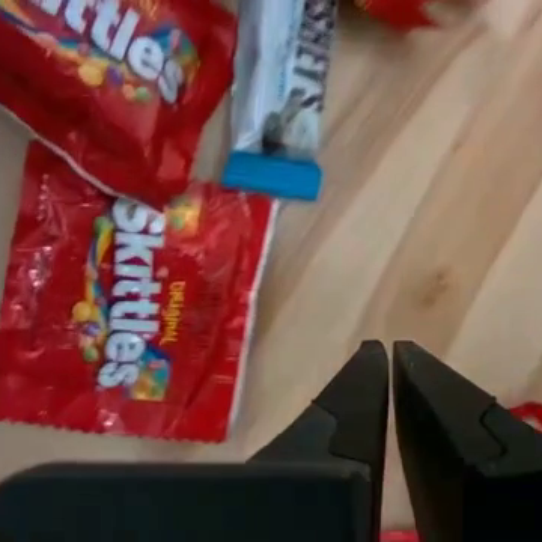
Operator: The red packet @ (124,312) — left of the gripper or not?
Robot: Yes.
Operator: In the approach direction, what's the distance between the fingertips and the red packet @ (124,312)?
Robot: 4.1 centimeters.
